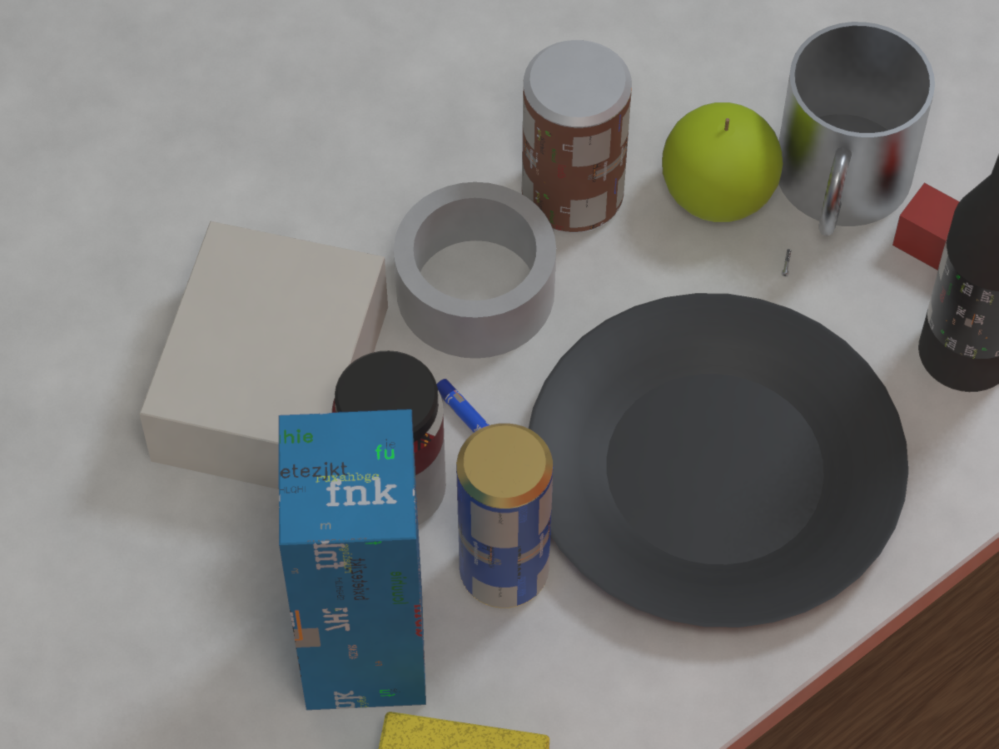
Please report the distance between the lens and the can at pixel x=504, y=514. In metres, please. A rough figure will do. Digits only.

1.4

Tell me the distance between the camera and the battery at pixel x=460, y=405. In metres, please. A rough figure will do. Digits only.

1.5

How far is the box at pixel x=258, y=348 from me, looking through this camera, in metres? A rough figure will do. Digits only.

1.5

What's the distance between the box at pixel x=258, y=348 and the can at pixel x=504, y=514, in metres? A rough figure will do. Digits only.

0.2

